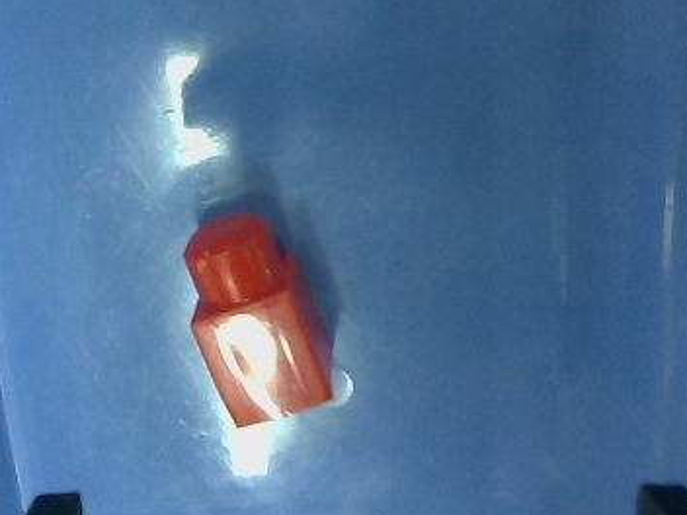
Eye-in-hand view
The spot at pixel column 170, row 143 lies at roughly 262 millimeters from the camera.
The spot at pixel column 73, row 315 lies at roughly 280 millimeters from the camera.
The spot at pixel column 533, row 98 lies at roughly 261 millimeters from the camera.
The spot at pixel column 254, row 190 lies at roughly 269 millimeters from the camera.
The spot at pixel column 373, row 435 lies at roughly 299 millimeters from the camera.
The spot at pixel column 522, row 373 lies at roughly 291 millimeters from the camera.
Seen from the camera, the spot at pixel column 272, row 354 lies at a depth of 255 millimeters.
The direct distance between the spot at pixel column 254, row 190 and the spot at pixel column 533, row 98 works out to 85 millimeters.
